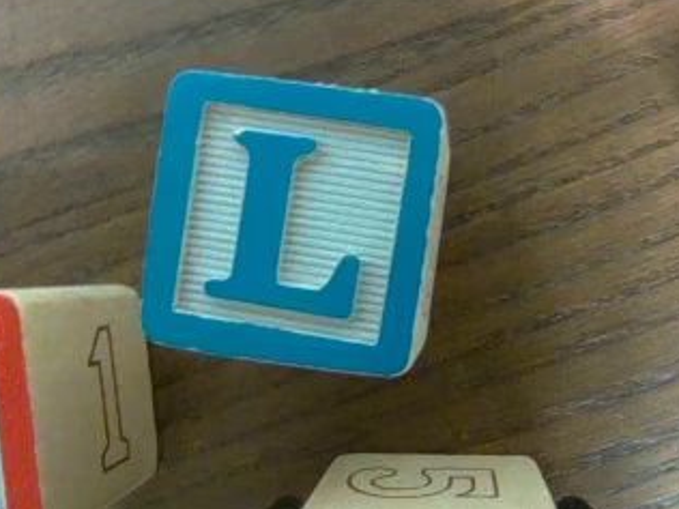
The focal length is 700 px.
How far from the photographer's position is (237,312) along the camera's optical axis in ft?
0.25

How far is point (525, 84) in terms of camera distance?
102mm

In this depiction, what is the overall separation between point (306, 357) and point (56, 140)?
63mm

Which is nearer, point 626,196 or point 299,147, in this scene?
point 299,147

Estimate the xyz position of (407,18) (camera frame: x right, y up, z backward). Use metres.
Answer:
(0.010, 0.035, -0.106)

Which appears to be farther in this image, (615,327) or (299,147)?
(615,327)

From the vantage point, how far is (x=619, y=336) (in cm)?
9.8

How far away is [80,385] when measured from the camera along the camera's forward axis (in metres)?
0.09

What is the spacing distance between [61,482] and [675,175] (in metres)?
0.09

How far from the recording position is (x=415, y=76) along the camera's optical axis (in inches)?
4.14

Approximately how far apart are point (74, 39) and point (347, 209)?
0.07m

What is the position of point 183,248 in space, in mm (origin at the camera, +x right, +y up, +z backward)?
(-16, 1, -78)

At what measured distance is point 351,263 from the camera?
0.244 feet

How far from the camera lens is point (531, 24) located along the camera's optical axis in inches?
4.04

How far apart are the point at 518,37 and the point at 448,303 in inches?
1.61

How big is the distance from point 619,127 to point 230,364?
0.223ft

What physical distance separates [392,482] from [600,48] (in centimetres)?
6.9

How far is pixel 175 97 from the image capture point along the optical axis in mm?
79

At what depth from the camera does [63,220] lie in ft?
0.38

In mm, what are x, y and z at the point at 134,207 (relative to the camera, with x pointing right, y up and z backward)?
(-31, 7, -112)

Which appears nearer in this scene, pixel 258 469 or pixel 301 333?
pixel 301 333
